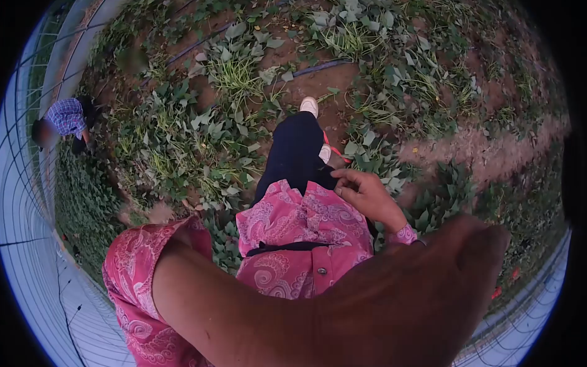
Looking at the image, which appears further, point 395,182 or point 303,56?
point 395,182

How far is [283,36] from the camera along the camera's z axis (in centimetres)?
78.3

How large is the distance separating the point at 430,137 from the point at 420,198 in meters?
0.377

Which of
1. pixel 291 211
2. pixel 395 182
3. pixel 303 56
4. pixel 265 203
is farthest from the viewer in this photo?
pixel 395 182

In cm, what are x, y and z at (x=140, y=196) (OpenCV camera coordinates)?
(-136.1, 11.7, 128.9)

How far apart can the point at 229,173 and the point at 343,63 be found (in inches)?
34.76

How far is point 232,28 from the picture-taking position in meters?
0.699

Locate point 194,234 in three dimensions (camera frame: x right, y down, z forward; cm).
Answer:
(-9.7, 5.1, 16.5)

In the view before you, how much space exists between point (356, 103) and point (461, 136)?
0.825m

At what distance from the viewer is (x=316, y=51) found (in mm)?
783

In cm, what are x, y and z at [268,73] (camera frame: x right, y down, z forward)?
(-10.7, -49.8, 75.7)

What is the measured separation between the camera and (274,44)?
2.654 ft

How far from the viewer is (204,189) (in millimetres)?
1258

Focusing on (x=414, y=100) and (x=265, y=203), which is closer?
(x=265, y=203)

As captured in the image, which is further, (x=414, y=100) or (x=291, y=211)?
(x=414, y=100)

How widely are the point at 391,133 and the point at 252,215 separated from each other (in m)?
0.886

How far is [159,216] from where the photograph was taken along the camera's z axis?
58.71 inches

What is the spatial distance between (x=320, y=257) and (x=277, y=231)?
0.127 metres

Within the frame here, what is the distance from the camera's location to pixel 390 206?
0.289 m

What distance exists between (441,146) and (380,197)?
1.048 metres

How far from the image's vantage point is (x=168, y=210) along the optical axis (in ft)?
4.743

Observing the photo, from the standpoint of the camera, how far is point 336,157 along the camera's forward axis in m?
1.076

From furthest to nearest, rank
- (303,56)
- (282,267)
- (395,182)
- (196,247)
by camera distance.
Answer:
(395,182)
(303,56)
(282,267)
(196,247)
